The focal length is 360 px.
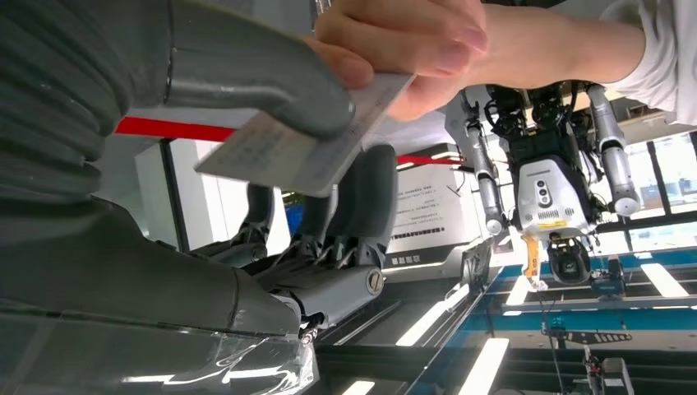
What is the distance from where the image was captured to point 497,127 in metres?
1.87

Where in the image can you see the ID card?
[304, 143]

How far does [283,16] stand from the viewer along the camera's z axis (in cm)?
137.5

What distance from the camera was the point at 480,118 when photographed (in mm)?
1998

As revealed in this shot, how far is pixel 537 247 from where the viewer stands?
1.78 m
